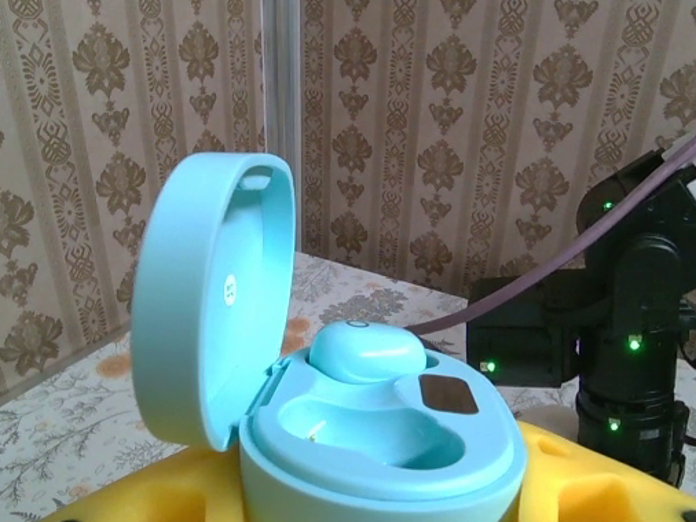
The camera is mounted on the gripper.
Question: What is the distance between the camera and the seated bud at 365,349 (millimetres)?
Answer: 90 mm

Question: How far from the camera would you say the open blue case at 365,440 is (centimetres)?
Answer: 7.6 cm

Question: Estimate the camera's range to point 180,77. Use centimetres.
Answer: 66.5 cm

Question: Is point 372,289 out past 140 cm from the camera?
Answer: Nope

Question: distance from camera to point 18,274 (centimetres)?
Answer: 54.8 cm

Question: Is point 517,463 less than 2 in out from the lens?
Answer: Nope

